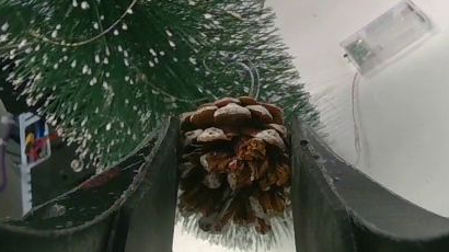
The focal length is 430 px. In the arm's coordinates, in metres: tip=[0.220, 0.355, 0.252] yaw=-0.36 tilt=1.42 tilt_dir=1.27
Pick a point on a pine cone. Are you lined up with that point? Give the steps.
Pine cone: at (234, 165)
Spot straight below the gripper: (237, 129)
Offset right in the picture: about 0.005 m
Offset up in the picture: about -0.018 m
Picture right, in the arm's axes = (cos(yaw), sin(yaw)) = (cos(-0.36), sin(-0.36)) = (0.936, -0.352)
Picture up, in the arm's axes = (-sin(yaw), cos(yaw)) = (0.352, 0.936)
Move = offset right * picture right + offset up * picture up = 0.005 * (0.936, -0.352) + (-0.018) * (0.352, 0.936) = (-0.002, -0.019) m
New position = tip + move = (0.220, 0.355) + (-0.002, -0.019) = (0.218, 0.336) m
Distance to move = sqrt((-0.002)^2 + (-0.019)^2) = 0.019 m
Lined up (within 0.02 m)? 0.019 < 0.02, so yes
